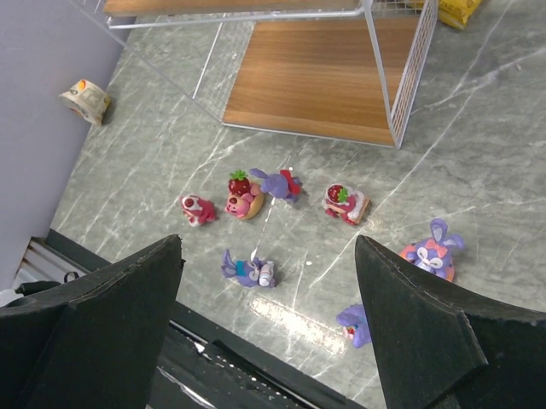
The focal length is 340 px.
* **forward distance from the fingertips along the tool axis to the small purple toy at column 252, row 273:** 13.1 cm.
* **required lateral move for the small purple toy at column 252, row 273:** Left.
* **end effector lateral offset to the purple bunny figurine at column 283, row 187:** Right: 0.9 cm.
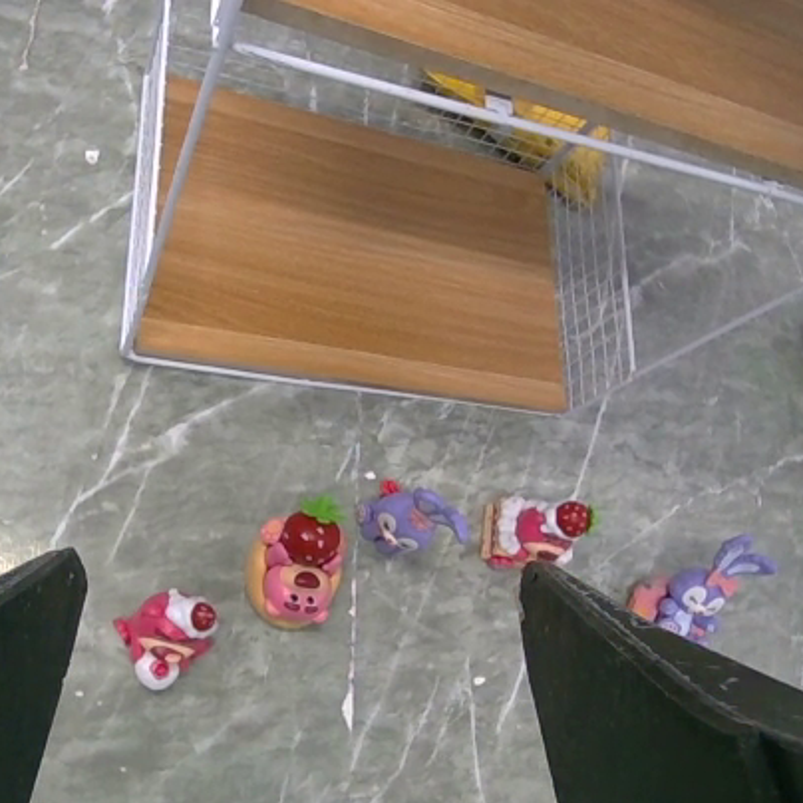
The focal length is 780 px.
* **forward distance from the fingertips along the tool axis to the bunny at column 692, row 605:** 17.9 cm.
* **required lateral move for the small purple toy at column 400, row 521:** Right.
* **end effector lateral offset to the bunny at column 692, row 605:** Right: 23.8 cm.
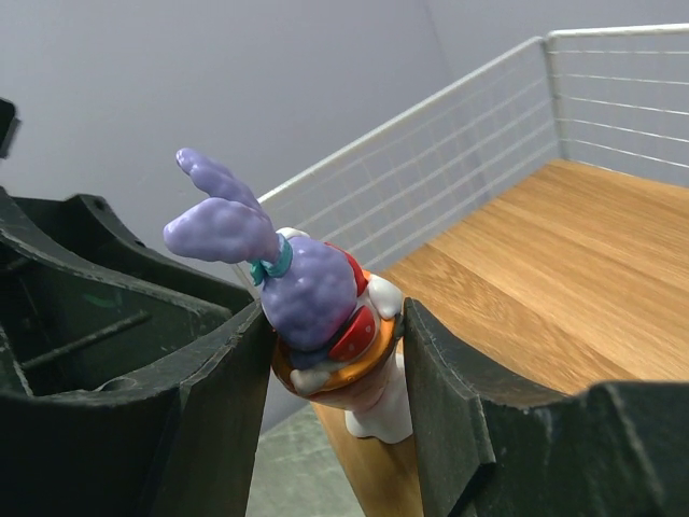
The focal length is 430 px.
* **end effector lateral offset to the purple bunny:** Left: 0.7 cm.
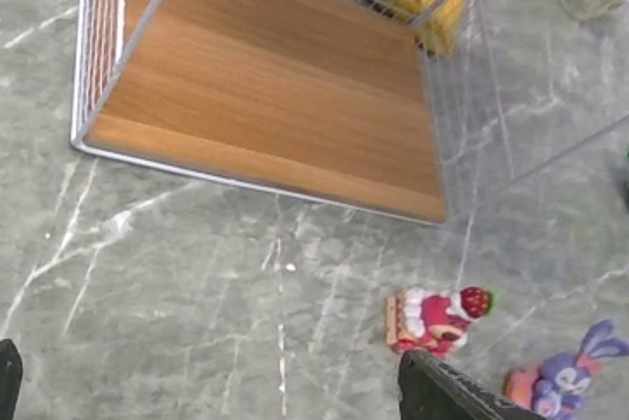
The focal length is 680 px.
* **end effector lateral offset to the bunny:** Right: 24.6 cm.
